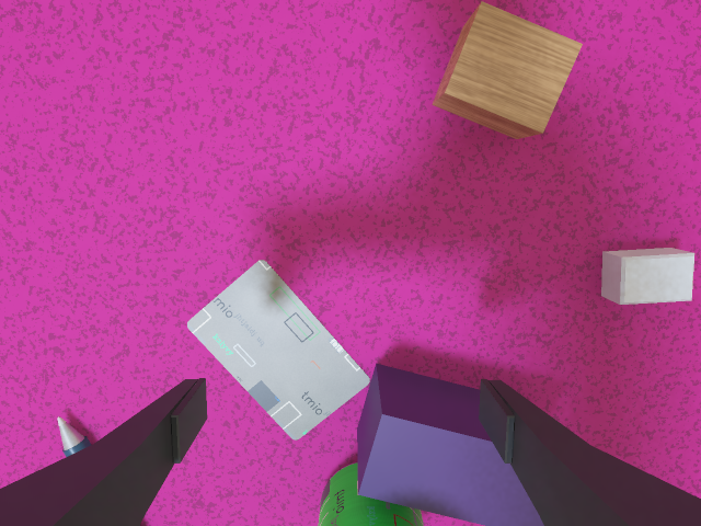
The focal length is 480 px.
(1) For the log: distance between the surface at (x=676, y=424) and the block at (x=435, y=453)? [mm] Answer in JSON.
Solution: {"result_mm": 149}
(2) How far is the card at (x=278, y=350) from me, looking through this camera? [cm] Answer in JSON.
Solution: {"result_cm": 24.9}
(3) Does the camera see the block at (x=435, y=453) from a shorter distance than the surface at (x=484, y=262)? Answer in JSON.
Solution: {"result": true}
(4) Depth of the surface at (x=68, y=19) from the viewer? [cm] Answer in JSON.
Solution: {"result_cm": 22.3}
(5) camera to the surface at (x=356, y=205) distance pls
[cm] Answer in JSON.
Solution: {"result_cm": 23.7}
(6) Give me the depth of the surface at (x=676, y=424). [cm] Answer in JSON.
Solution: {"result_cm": 25.6}
